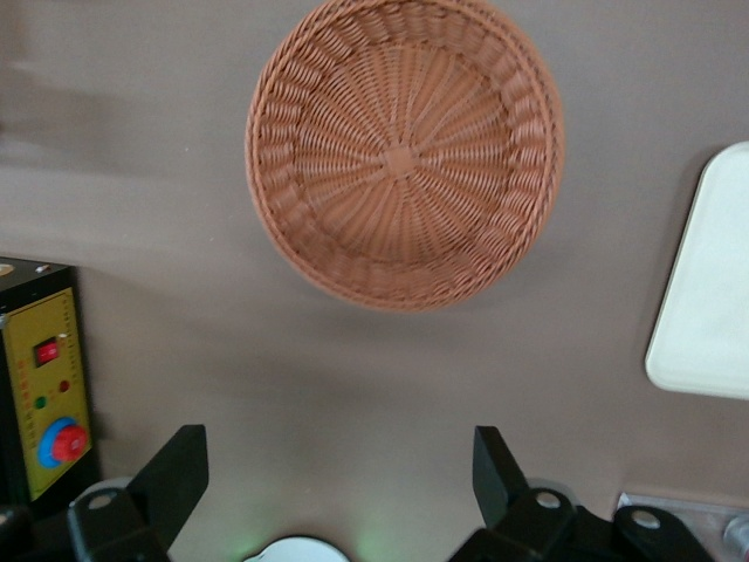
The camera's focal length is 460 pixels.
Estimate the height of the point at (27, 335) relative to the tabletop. It's 8.5 cm up.
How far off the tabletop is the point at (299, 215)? It's 2.4 cm up.
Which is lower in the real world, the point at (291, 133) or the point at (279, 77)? It's the point at (291, 133).
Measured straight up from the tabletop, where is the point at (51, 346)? It's 5.6 cm up.
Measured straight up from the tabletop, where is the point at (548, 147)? Its height is 5.7 cm.
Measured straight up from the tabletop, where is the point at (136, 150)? It's 0.0 cm up.
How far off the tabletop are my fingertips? I'd estimate 35.1 cm.
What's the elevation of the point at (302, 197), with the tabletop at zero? It's 1.5 cm up.
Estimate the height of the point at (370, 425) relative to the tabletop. Its height is 0.0 cm.
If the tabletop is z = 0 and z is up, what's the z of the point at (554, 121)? It's 5.8 cm up.
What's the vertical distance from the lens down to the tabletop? The camera is at 48.9 cm.
